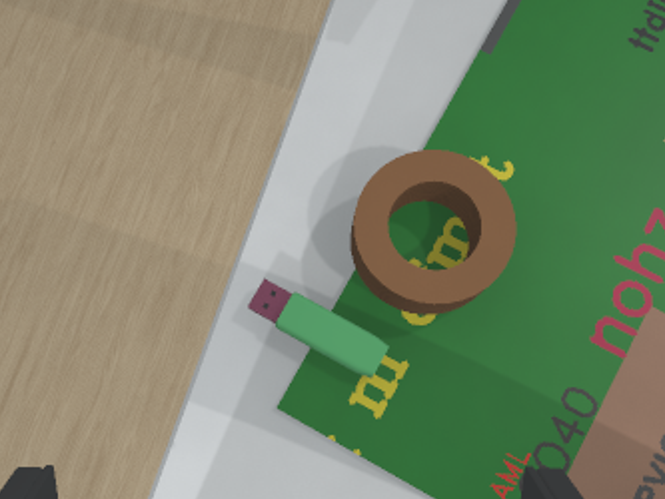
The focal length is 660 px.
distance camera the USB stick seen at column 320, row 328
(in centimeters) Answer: ~23.2 cm
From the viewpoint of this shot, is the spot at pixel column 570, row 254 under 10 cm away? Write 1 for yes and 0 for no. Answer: 0
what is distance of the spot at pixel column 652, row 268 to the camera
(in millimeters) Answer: ~251 mm
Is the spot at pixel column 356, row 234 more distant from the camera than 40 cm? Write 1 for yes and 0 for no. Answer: 0
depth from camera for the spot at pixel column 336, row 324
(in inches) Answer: ~9.2 in
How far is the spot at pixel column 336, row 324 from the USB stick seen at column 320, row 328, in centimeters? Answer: ~0.6 cm
